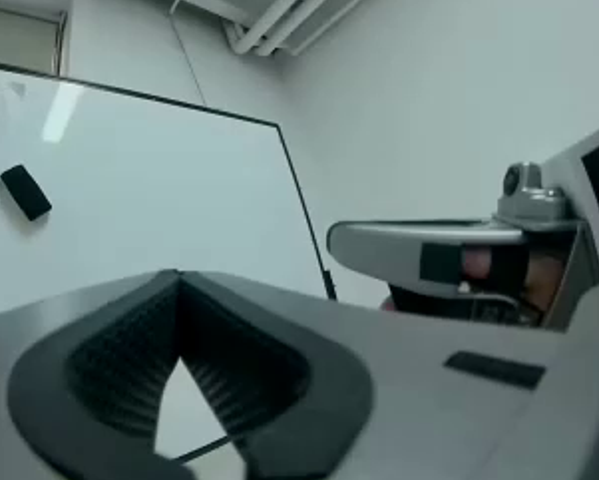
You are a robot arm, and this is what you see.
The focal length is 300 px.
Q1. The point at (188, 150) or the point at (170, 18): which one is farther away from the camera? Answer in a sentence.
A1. Comparing the point at (170, 18) and the point at (188, 150), the more distant object is the point at (170, 18).

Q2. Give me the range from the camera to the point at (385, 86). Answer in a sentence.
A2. The distance between the lens and the point at (385, 86) is 167.5 cm.

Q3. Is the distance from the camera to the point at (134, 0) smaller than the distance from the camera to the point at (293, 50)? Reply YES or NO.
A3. YES

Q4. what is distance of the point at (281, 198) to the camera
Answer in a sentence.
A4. Relative to the camera, the point at (281, 198) sits at a depth of 105.3 cm.

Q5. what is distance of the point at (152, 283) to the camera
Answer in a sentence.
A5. The camera sees the point at (152, 283) at a depth of 9.6 cm.

